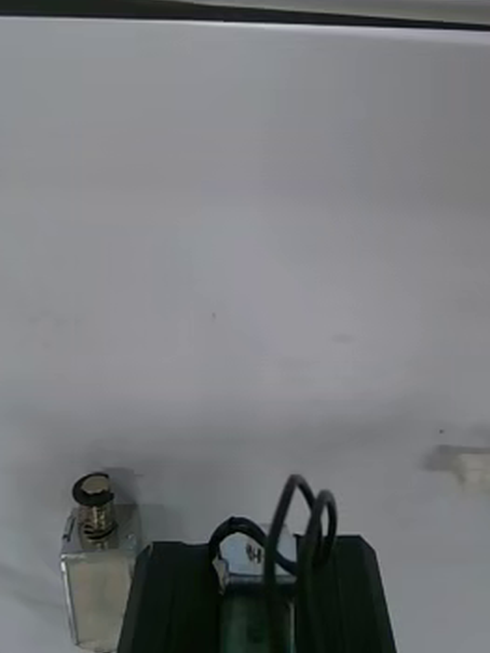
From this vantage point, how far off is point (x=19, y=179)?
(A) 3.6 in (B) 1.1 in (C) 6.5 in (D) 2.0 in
(A)
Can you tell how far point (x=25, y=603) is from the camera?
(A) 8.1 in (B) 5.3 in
(B)
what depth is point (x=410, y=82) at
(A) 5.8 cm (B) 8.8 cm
(B)
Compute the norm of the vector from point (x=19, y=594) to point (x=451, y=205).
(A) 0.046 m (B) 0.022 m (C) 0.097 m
(C)
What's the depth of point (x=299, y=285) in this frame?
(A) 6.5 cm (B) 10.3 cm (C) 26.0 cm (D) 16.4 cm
(B)
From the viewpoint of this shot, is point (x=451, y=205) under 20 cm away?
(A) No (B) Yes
(B)
